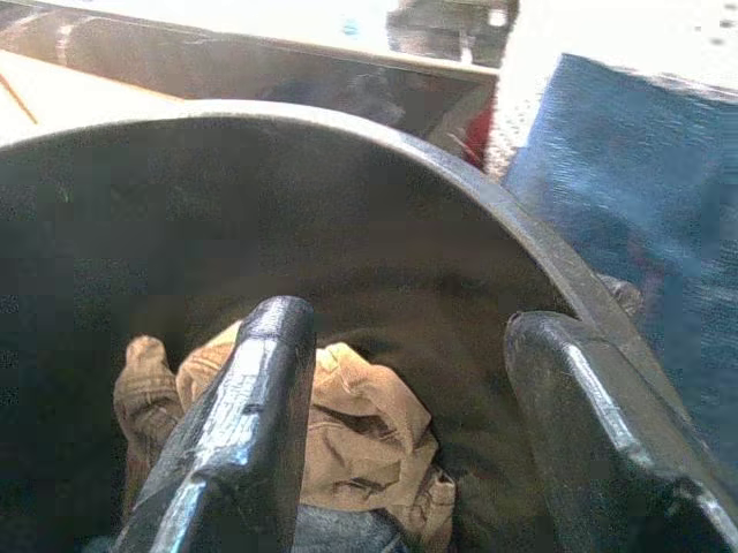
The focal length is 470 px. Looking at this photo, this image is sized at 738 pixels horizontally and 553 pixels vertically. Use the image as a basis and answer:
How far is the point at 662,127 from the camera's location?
0.592ft

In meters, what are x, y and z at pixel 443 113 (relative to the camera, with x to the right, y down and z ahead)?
(0.051, -0.117, 0.339)

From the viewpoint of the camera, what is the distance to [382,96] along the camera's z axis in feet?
1.22

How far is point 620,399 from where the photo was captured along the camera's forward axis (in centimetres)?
6.5

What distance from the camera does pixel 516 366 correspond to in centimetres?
10.6

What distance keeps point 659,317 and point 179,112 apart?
22.8cm

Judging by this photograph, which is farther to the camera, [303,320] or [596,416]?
[303,320]

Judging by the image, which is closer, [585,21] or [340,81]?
[585,21]

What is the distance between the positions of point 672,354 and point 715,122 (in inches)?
4.40

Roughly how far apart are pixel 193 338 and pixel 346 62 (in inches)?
9.76

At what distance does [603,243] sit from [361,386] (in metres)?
0.14

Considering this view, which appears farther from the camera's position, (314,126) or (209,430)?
(314,126)

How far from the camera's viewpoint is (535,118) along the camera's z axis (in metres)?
0.25

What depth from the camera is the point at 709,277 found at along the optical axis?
0.642 ft

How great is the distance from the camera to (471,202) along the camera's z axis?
138 millimetres

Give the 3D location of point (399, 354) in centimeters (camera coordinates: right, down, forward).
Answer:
(1.4, 4.1, 24.5)

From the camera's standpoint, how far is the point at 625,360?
0.07 metres
